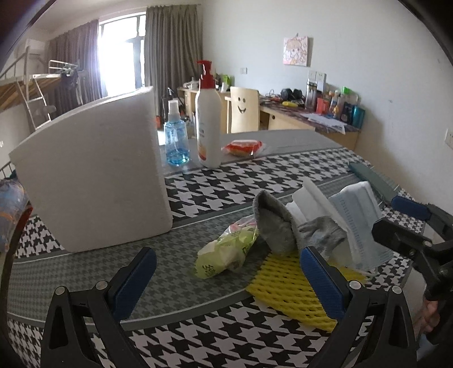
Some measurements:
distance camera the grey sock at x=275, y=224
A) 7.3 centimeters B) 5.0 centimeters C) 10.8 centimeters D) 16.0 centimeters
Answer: D) 16.0 centimeters
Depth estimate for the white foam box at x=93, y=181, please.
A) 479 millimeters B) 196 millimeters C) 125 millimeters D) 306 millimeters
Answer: C) 125 millimeters
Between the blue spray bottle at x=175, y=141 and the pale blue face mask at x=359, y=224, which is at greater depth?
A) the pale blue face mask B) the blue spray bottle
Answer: B) the blue spray bottle
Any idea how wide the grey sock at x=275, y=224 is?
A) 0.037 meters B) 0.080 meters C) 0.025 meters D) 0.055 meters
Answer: A) 0.037 meters
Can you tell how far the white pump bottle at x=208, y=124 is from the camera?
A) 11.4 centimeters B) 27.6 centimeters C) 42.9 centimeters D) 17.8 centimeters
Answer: B) 27.6 centimeters
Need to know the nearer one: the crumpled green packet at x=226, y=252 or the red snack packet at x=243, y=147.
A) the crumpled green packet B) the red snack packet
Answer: A) the crumpled green packet
